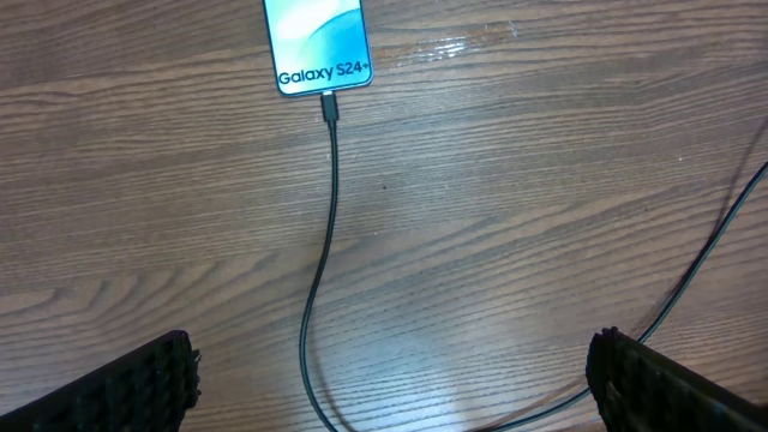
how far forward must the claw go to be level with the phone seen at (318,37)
about 10.1in
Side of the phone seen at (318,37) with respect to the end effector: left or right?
left
